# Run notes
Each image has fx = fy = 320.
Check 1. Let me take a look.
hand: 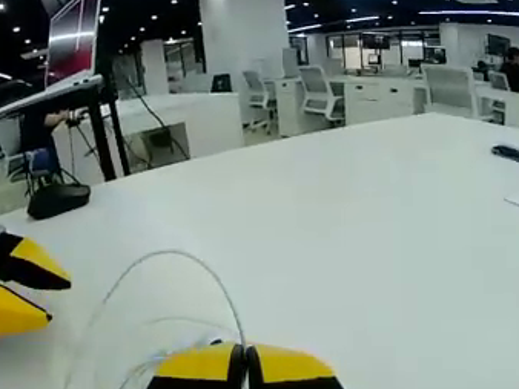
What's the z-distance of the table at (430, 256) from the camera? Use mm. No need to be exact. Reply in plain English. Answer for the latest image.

In camera coordinates, the table at (430, 256) has a depth of 231 millimetres.

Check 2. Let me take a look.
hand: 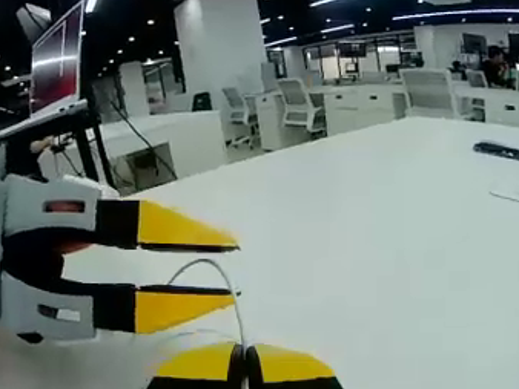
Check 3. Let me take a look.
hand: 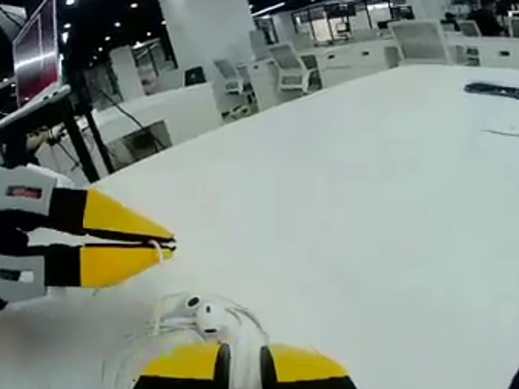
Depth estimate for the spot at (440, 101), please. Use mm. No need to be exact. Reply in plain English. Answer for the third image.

From where the picture was taken, the spot at (440, 101) is about 451 millimetres away.

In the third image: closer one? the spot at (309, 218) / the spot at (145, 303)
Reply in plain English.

Measured from the camera, the closer of the spot at (309, 218) and the spot at (145, 303) is the spot at (145, 303).

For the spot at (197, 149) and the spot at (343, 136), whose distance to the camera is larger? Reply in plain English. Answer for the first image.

Looking at the spot at (197, 149) and the spot at (343, 136), the one further back is the spot at (197, 149).

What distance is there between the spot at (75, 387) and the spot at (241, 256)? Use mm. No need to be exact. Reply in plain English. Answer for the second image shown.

Going straight from the spot at (75, 387) to the spot at (241, 256) covers 179 millimetres.

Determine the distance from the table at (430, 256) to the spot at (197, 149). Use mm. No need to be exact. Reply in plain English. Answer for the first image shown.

Between the table at (430, 256) and the spot at (197, 149), the distance is 1921 millimetres.

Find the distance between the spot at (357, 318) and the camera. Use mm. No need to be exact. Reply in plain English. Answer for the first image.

The camera depth at the spot at (357, 318) is 181 millimetres.

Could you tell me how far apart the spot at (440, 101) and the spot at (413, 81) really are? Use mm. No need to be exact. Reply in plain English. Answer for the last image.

The direct distance between the spot at (440, 101) and the spot at (413, 81) works out to 225 millimetres.

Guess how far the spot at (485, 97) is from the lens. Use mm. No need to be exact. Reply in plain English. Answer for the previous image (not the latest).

The z-distance from the camera to the spot at (485, 97) is 1784 millimetres.

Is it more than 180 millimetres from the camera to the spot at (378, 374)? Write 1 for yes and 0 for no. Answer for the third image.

0

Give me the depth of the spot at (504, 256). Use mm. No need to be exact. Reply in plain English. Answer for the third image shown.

The camera is separated from the spot at (504, 256) by 143 millimetres.

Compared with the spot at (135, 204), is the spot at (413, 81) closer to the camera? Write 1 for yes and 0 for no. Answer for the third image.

0

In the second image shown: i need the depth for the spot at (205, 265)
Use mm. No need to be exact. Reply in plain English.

The spot at (205, 265) appears at a camera distance of 278 millimetres.

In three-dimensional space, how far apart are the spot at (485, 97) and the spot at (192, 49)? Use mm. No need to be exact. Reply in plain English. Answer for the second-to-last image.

A string stretched from the spot at (485, 97) to the spot at (192, 49) would measure 3991 millimetres.

